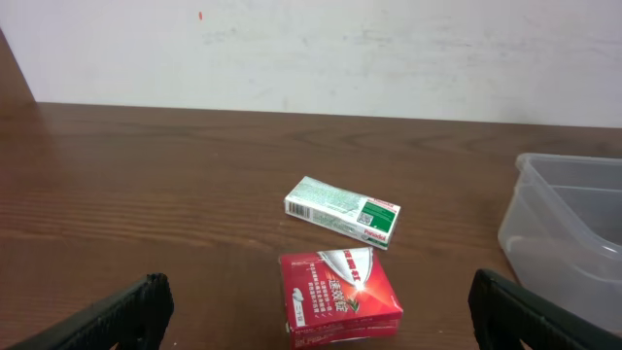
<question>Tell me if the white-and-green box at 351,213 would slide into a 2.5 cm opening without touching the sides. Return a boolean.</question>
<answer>False</answer>
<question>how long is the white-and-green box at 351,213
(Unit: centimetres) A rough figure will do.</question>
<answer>12 cm</answer>
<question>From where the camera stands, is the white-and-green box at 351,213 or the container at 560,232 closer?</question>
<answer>The container</answer>
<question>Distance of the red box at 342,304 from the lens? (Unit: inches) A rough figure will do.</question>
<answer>9 in</answer>
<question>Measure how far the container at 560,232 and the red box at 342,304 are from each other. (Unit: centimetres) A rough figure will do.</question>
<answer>17 cm</answer>
